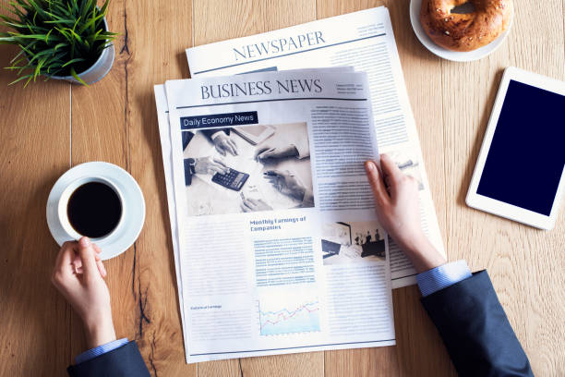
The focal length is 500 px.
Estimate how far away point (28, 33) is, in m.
0.706
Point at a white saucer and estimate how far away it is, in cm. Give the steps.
Pixel: (128, 206)
Opposite edges: (54, 184), (142, 224)
Size in the image = sqrt((142 - 54)**2 + (224 - 184)**2) = 97 px
True size ~ 14.0 cm
Depth = focal length * true size / size in the image = 500 * 14.0 / 97 = 72.2 cm
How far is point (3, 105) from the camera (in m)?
0.774
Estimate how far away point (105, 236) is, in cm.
71.2
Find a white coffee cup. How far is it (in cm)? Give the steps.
Pixel: (66, 203)
Opposite edges: (57, 213), (122, 195)
Size in the image = sqrt((122 - 57)**2 + (213 - 195)**2) = 67 px
True size ~ 9.4 cm
Depth = focal length * true size / size in the image = 500 * 9.4 / 67 = 70.1 cm
